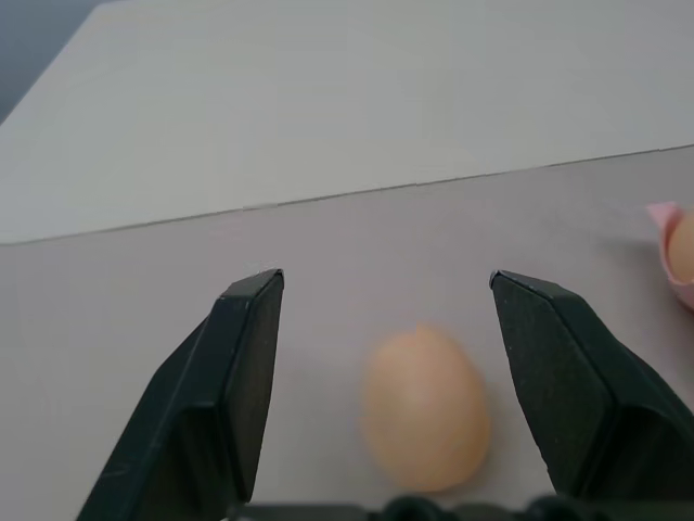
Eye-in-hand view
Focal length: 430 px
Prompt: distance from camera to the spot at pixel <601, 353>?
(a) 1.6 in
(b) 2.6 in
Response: b

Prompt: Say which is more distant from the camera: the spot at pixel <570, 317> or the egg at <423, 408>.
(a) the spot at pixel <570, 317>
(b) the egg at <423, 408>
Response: b

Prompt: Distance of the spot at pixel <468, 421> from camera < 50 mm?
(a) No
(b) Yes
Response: a

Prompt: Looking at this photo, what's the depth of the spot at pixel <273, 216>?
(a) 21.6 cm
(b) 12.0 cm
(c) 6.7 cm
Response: a

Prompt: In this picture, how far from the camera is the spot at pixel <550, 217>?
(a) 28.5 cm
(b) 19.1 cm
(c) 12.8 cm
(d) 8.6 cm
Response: b

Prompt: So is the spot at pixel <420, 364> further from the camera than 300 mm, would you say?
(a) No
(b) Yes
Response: a

